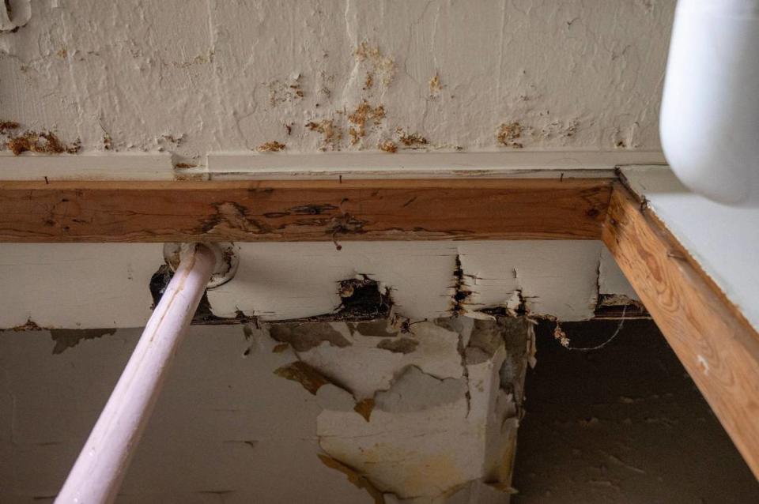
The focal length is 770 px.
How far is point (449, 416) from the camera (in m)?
1.036
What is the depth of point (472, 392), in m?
1.010
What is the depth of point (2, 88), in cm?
69.1
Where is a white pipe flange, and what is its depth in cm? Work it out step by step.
Pixel: (220, 265)
Opposite edges: (164, 250), (236, 266)
Span in pixels = √((236 − 164)² + (266 − 250)²) = 74 px
Physical span ≈ 7.5 cm
Distance from the camera = focal length × physical span ÷ span in pixels = 770 × 7.5 ÷ 74 = 78.0 cm
